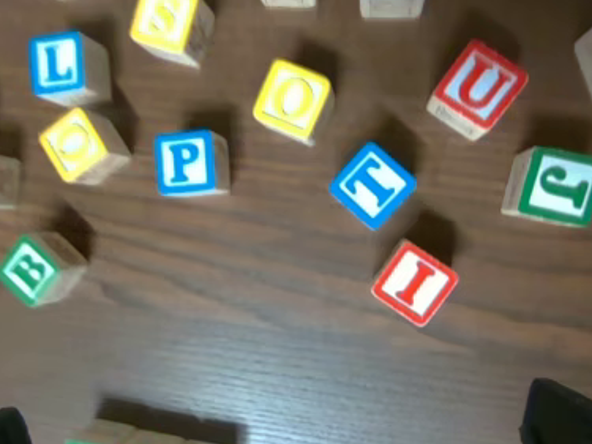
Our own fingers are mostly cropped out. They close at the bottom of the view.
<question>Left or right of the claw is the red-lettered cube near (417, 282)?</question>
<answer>Right.</answer>
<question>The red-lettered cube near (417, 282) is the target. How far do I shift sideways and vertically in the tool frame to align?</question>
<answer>Right: 7.1 cm / down: 4.0 cm.</answer>
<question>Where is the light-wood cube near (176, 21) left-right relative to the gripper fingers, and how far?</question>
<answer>Left: 4.3 cm.</answer>
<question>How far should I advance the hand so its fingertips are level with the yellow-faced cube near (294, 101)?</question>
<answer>17.7 cm.</answer>
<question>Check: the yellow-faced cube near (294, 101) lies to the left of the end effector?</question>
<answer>No.</answer>
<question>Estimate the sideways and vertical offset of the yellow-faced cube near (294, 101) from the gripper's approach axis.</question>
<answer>Right: 1.5 cm / up: 3.4 cm.</answer>
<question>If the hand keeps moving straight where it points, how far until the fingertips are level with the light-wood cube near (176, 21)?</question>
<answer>20.3 cm.</answer>
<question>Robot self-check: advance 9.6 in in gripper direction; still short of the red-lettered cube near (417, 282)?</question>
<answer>No.</answer>
